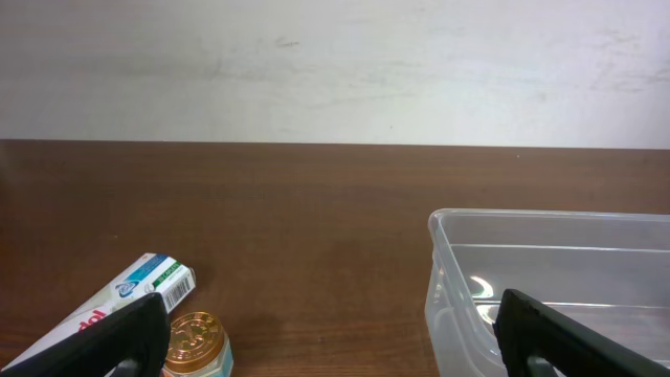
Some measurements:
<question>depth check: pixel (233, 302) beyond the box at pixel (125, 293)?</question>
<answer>Yes.</answer>
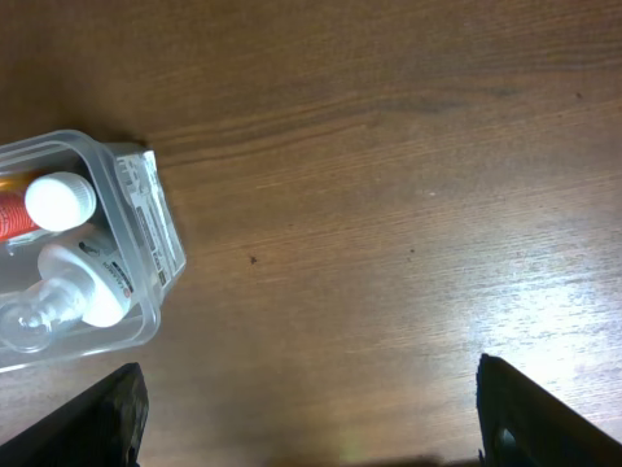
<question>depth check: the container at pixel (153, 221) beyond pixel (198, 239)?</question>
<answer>No.</answer>
